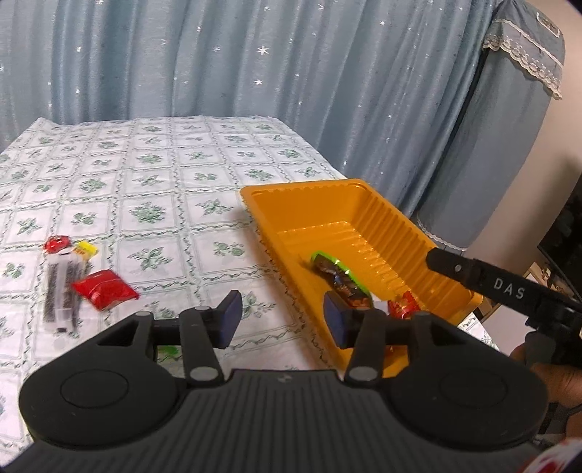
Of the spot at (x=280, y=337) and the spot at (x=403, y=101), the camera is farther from the spot at (x=403, y=101).
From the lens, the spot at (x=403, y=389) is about 51 millimetres away.
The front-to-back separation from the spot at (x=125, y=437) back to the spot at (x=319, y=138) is 981 millimetres.
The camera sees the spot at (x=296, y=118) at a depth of 931 millimetres.
